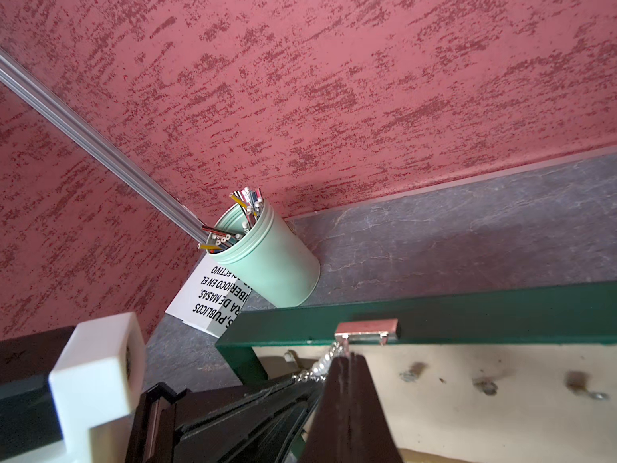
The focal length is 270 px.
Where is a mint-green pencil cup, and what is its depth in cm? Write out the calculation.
Location: (271, 260)
Edge pixels: (221, 217), (314, 287)
Size in pixels = √((314 − 221)² + (287 − 217)²) = 116 px
Real size ≈ 18.4 cm
Distance from the camera = focal length × real size / size in pixels = 270 × 18.4 / 116 = 42.8 cm
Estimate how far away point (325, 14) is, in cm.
34.4
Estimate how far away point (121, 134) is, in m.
0.58
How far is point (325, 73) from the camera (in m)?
0.40
